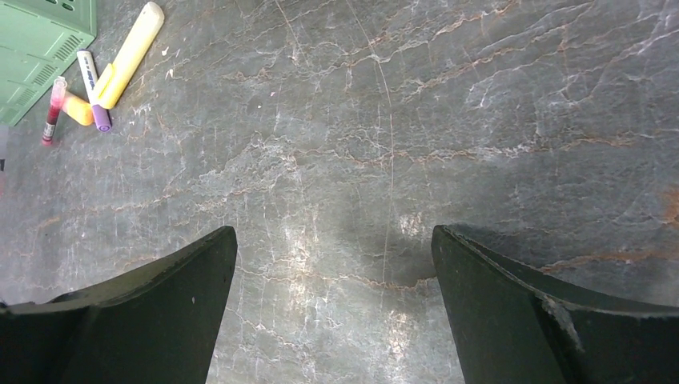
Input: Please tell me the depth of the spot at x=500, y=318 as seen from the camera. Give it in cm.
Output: approximately 8.8cm
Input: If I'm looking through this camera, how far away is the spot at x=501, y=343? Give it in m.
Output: approximately 0.088m
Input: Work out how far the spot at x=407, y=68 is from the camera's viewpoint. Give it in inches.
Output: approximately 6.6in
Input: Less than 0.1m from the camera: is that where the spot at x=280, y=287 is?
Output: no
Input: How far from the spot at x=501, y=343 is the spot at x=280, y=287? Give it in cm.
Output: approximately 14.2cm
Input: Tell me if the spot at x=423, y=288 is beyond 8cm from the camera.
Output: yes
